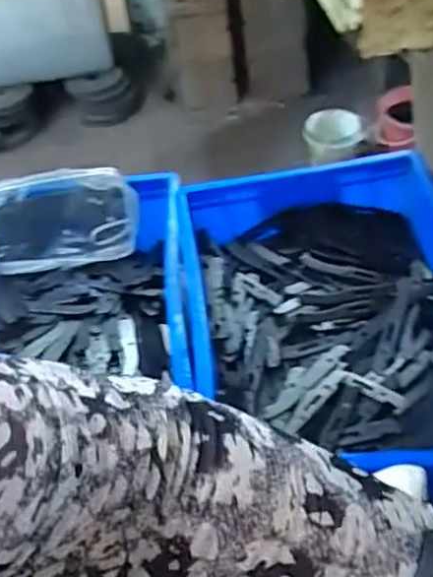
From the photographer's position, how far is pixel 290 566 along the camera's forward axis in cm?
27.0

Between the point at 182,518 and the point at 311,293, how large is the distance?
1.637 feet

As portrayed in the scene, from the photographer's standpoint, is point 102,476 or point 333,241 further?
point 333,241

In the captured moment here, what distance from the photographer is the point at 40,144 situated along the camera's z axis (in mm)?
2276

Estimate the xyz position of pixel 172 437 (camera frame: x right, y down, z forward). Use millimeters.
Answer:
(-17, 61, 263)

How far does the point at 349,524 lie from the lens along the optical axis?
0.897 ft

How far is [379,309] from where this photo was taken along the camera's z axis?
2.360ft

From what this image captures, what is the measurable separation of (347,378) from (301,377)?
4.9 centimetres

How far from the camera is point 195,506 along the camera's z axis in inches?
10.36

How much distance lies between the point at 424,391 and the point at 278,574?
43.0 cm

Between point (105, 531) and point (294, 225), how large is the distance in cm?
60.0

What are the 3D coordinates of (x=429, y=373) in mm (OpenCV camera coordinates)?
(227, 91, 668)

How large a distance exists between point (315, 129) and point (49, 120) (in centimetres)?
91.6

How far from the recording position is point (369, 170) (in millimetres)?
779

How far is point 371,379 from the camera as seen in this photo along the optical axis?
662mm

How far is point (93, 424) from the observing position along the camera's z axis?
9.62 inches

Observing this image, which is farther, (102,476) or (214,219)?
(214,219)

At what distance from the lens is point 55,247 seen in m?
0.810

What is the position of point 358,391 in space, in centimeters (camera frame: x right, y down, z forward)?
(14.8, 10.7, 65.4)

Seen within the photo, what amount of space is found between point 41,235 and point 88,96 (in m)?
1.573
